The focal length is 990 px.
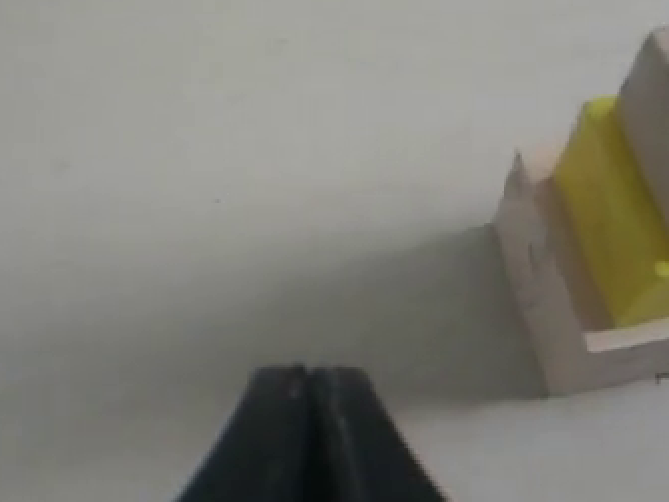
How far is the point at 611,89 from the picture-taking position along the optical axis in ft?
1.536

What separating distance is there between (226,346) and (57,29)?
186 millimetres

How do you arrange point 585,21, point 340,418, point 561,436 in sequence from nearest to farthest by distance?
1. point 340,418
2. point 561,436
3. point 585,21

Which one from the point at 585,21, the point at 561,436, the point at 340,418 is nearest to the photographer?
the point at 340,418

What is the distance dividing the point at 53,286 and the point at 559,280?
22.1cm

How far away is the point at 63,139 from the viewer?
0.465 m

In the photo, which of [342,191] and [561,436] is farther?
[342,191]

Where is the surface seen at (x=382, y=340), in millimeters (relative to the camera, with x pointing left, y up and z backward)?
(-21, -38, -429)

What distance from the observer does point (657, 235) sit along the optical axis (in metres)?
0.296

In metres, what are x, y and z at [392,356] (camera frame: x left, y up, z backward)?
(-0.025, -0.045, -0.427)

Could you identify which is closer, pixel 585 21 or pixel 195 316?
pixel 195 316

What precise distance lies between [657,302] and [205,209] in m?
0.210

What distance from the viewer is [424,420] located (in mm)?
418

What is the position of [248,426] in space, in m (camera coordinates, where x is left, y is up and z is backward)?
(0.009, -0.017, -0.100)

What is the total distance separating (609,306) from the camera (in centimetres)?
34.2

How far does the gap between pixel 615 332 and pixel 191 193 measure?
20.2cm

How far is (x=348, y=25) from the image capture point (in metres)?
0.484

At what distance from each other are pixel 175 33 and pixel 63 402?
186 mm

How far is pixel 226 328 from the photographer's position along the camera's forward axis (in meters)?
0.433

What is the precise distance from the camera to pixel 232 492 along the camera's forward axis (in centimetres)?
8.8

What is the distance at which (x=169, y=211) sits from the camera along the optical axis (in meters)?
0.452

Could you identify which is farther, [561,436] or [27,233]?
[27,233]
